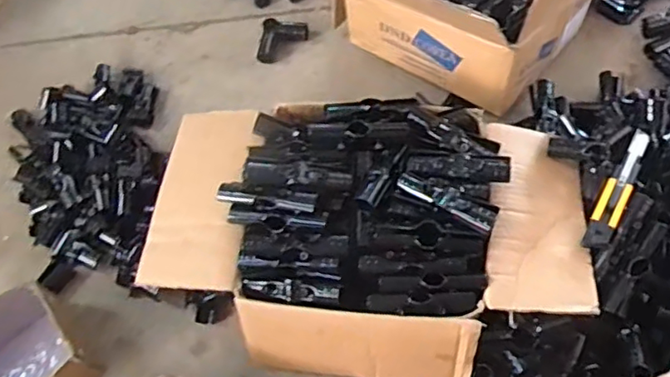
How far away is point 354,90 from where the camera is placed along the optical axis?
3.459 ft

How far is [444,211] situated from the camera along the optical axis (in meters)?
0.72

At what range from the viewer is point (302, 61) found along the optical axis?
105.2 centimetres

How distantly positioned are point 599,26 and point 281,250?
2.351 feet

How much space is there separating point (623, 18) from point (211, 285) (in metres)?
0.84

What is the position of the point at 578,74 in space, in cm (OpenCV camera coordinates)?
(42.0, -19.7, 97.8)

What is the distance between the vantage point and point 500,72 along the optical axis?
0.85 m

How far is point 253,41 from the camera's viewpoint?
3.555 feet

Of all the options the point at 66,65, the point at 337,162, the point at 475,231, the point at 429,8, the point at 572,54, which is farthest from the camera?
the point at 66,65

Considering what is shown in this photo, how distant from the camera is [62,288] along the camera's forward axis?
36.42 inches

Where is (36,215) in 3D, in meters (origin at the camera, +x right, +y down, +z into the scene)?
(-0.464, 0.042, 0.962)

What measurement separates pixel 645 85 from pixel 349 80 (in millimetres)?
510

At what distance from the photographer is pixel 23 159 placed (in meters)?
1.01

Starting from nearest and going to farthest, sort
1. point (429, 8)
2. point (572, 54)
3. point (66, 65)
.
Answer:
point (429, 8) → point (572, 54) → point (66, 65)

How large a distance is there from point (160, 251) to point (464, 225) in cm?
39.1

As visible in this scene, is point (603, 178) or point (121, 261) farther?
point (121, 261)

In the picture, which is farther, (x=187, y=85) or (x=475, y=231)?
(x=187, y=85)

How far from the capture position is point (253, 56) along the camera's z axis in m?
1.07

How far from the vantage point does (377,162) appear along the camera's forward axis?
77.7 centimetres

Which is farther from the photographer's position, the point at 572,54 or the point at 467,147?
the point at 572,54

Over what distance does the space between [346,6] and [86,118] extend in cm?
47.1

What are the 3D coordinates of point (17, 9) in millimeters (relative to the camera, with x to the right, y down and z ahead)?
(-594, -337, 1152)

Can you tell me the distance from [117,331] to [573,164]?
689mm
